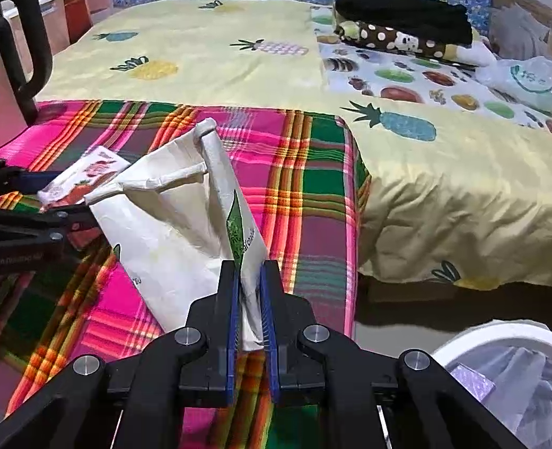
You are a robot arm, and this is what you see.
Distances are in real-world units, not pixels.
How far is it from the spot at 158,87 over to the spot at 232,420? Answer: It comes to 579 mm.
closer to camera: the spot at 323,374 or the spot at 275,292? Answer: The spot at 323,374.
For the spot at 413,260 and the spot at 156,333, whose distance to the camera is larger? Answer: My answer is the spot at 413,260.
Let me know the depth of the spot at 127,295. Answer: Estimated at 198 mm.
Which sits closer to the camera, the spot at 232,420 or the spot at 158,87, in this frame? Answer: Looks like the spot at 232,420.
